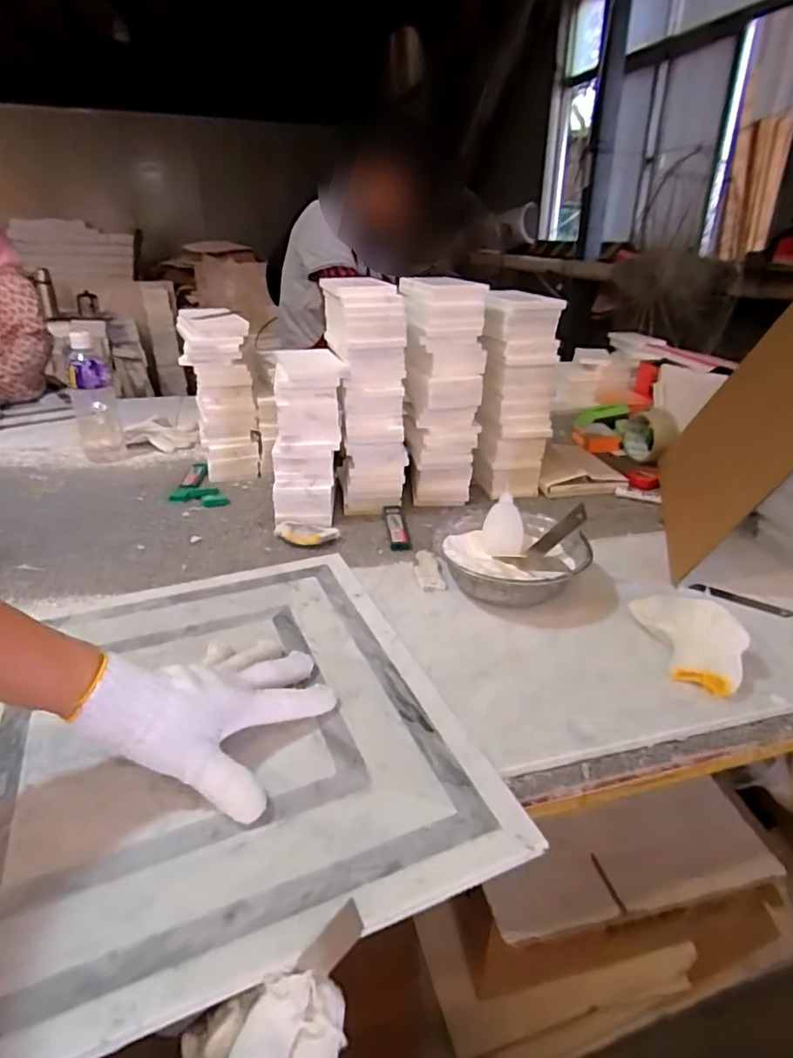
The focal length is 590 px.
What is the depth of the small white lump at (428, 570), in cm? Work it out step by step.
Opposite edges: (421, 550), (435, 591)
True span ≈ 4.8 cm
Span in pixels = sqrt((435 - 421)^2 + (591 - 550)^2) = 43 px
Distance from the camera = focal length * true span / span in pixels = 590 * 4.8 / 43 = 65.9 cm
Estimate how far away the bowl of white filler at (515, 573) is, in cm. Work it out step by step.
Opposite edges: (437, 548), (592, 553)
True span ≈ 16.8 cm
Span in pixels = sqrt((592 - 437)^2 + (553 - 548)^2) = 155 px
Distance from the camera = focal length * true span / span in pixels = 590 * 16.8 / 155 = 63.9 cm
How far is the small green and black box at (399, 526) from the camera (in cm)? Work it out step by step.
Opposite edges: (391, 506), (402, 551)
True span ≈ 6.1 cm
Span in pixels = sqrt((402 - 391)^2 + (551 - 506)^2) = 46 px
Distance from the camera = focal length * true span / span in pixels = 590 * 6.1 / 46 = 78.2 cm
